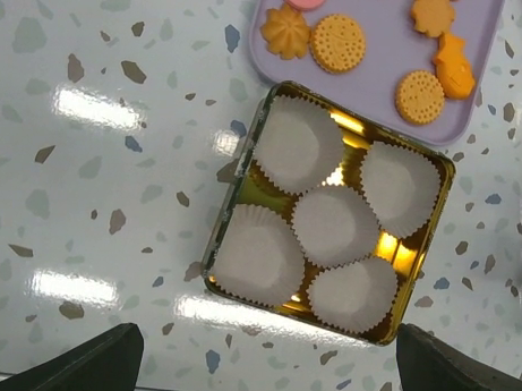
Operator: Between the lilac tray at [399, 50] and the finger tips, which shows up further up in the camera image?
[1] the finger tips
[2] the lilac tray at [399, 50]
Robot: 2
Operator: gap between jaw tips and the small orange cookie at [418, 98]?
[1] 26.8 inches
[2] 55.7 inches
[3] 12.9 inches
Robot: 3
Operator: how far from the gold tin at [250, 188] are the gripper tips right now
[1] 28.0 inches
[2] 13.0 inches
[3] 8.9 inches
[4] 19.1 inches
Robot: 3
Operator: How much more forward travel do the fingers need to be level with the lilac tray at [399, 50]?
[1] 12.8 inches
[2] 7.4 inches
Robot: 1
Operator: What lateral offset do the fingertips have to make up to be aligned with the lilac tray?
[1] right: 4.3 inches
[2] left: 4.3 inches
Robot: 1
